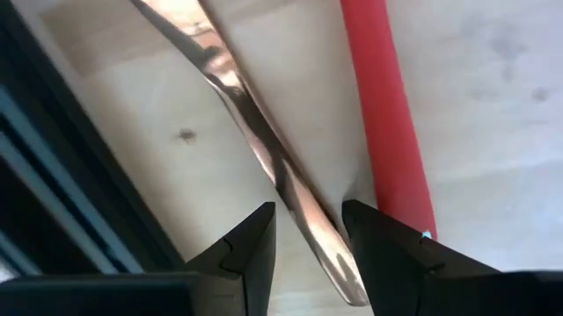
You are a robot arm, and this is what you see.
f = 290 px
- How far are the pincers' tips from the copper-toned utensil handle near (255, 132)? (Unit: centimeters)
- 3.8 cm.
